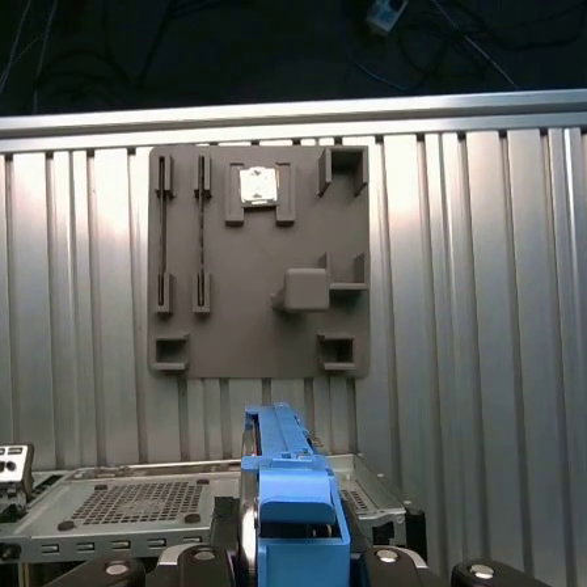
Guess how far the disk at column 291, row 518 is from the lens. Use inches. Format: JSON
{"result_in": 4.4}
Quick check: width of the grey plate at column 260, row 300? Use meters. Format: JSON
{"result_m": 0.202}
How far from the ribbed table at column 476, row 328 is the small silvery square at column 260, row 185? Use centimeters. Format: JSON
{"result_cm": 24.4}
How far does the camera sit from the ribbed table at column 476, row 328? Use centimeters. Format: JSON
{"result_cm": 48.9}
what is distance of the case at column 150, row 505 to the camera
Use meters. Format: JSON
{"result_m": 0.368}
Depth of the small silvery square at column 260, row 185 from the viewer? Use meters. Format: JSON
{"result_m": 0.476}
